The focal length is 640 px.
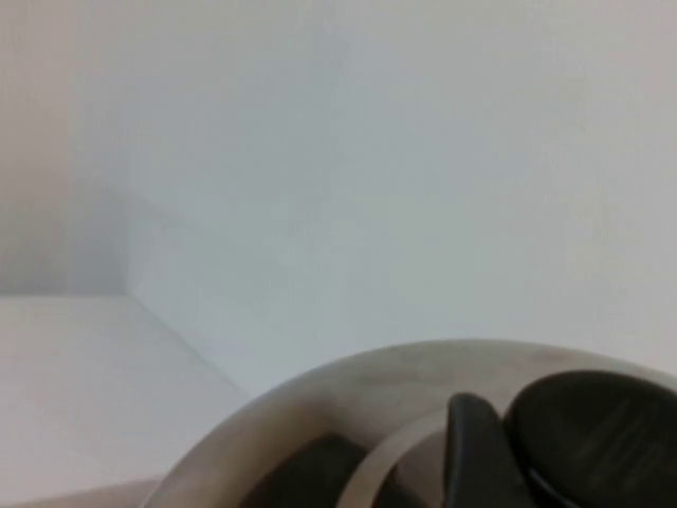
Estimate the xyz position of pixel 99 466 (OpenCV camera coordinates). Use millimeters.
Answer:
(-239, 200, 654)

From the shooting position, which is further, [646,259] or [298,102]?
[298,102]

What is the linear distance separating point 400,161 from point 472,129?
0.270 feet

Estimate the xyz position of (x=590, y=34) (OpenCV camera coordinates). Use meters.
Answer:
(0.160, -0.147, 0.408)

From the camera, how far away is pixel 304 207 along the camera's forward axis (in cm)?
67.3

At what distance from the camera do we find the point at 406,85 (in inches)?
21.23

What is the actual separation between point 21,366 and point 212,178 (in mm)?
344

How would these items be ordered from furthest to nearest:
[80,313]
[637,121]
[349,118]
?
1. [80,313]
2. [349,118]
3. [637,121]

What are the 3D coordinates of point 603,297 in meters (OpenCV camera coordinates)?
(0.174, 0.020, 0.421)

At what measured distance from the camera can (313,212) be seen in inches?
26.04

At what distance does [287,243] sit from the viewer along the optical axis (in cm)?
70.5

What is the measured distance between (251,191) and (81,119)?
54.4 centimetres

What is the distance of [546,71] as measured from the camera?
0.44m

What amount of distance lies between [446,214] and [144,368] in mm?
544

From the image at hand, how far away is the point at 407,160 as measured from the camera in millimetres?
551

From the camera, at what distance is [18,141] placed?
1.11 meters

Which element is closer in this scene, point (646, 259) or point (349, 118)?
point (646, 259)

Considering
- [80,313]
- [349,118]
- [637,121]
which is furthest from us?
[80,313]

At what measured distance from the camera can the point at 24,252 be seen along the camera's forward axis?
1.18 m

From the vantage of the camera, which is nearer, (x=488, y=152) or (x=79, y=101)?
(x=488, y=152)

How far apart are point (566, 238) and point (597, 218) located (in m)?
0.03

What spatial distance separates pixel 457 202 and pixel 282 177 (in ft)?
0.80

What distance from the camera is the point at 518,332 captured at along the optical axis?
479 mm
